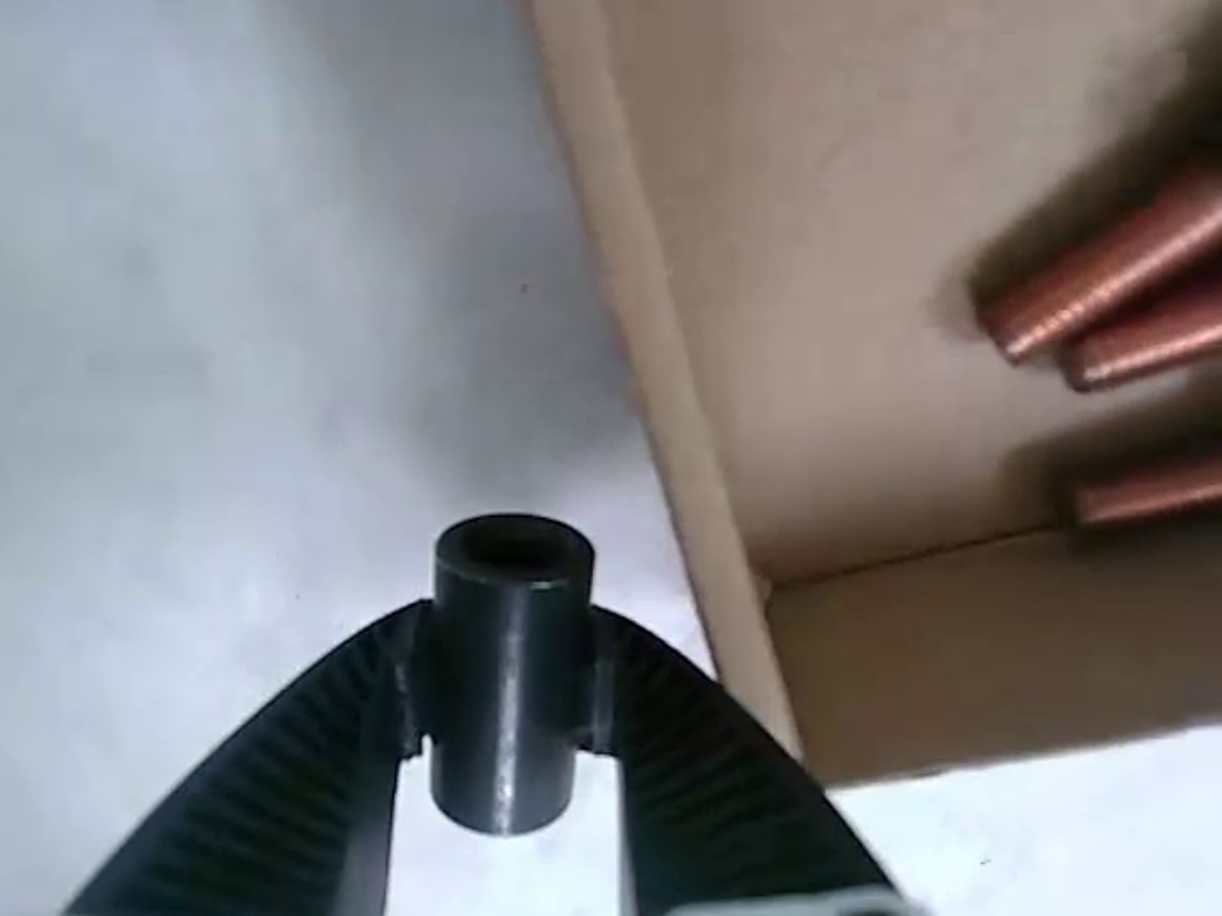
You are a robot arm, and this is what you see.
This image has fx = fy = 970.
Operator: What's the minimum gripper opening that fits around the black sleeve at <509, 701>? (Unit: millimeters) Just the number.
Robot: 26
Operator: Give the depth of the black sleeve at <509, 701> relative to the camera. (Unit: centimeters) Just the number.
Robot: 11.6
